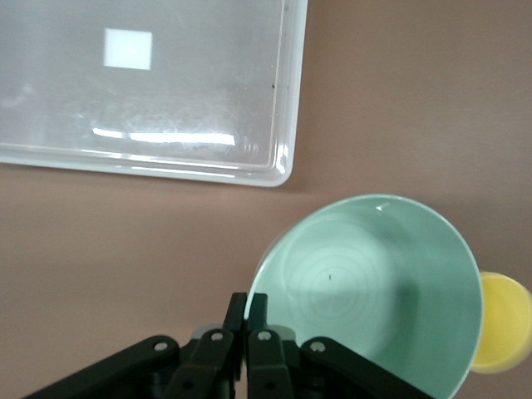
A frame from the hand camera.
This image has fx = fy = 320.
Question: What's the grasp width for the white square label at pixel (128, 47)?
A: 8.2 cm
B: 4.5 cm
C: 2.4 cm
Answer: B

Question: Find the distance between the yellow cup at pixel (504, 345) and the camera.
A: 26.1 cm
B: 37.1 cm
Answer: A

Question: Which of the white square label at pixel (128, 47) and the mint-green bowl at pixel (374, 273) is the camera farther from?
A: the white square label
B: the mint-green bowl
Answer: A

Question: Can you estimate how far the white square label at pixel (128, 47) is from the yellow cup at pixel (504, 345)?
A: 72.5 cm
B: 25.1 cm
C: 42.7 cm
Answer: C

